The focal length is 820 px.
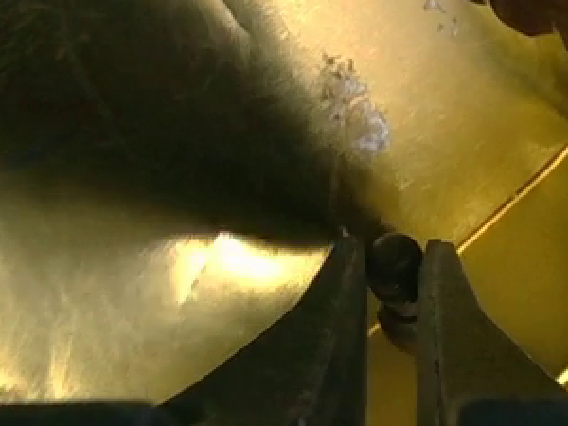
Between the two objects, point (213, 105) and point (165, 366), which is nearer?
point (213, 105)

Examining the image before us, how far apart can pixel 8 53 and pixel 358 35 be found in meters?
0.052

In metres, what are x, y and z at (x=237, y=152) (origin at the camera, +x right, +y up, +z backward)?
(-0.007, 0.010, -0.137)

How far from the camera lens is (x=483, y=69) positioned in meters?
0.149

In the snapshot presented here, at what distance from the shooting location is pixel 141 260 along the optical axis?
0.141 meters

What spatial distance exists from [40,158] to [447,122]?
0.238 feet

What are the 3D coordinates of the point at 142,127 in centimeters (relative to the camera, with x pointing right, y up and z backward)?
(-2.0, 1.3, -12.7)

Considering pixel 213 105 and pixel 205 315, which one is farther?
pixel 205 315

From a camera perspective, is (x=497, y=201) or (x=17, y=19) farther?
(x=497, y=201)

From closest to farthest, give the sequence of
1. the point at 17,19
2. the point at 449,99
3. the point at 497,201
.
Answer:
the point at 17,19 < the point at 449,99 < the point at 497,201

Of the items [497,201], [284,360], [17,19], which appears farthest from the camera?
[497,201]

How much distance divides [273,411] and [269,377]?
0.011m

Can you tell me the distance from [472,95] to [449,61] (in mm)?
11

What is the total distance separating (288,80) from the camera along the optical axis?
133 mm

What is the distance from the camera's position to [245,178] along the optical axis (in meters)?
0.141

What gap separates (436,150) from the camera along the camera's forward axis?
157 millimetres

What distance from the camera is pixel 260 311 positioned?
16.2 centimetres

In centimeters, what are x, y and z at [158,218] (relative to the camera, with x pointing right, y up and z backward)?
(-1.9, -0.1, -13.8)

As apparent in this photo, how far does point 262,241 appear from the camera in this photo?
0.151 m

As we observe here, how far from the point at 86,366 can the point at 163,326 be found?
1.4 centimetres

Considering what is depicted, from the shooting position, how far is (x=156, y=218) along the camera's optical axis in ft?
0.453

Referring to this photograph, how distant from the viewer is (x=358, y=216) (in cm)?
15.8

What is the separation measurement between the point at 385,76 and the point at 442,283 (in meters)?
0.045
